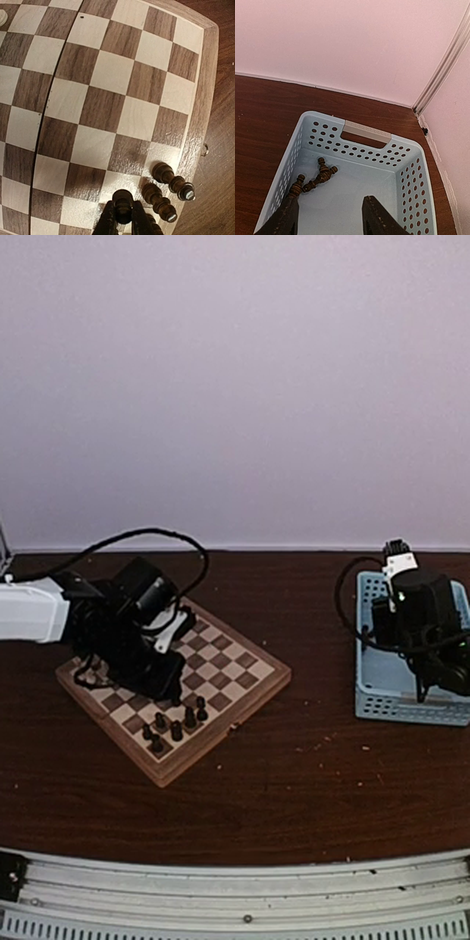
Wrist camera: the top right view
[request] does the light blue basket near <365, 132> fall within 30 centimeters of gripper tips
(A) Yes
(B) No
[reply] A
